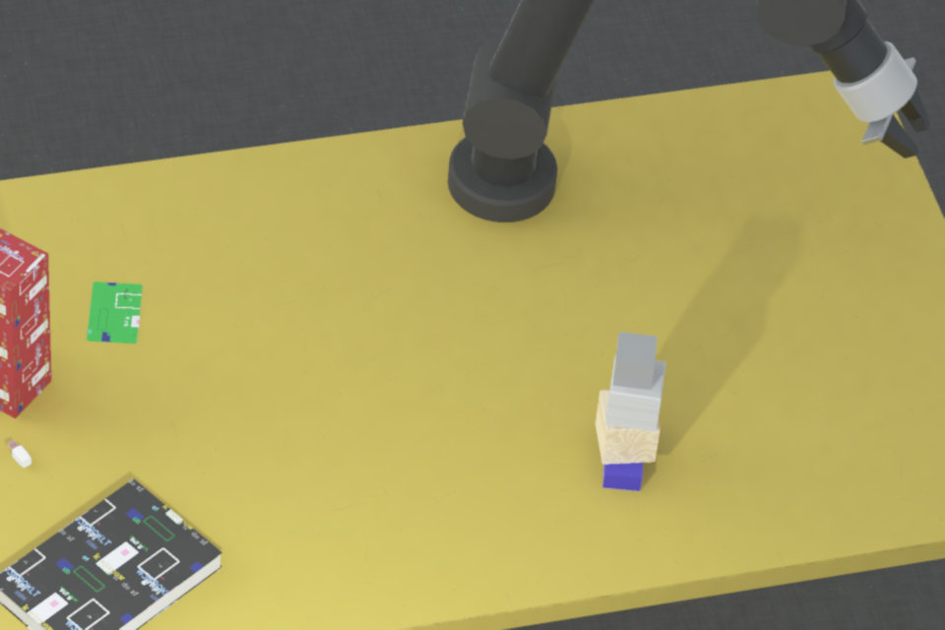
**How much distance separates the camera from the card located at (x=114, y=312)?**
Roughly 13.6 ft.

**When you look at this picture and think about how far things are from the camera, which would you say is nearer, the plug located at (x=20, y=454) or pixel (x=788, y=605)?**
The plug located at (x=20, y=454).

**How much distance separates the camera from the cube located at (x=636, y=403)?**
Roughly 12.9 ft.

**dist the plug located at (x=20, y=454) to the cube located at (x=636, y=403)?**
Roughly 2.1 ft.

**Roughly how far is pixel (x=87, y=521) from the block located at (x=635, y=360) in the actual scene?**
Roughly 1.9 ft.

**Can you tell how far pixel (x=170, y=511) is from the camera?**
Roughly 12.9 ft.

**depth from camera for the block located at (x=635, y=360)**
Roughly 12.8 ft.

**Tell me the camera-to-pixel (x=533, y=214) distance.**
Roughly 14.0 ft.

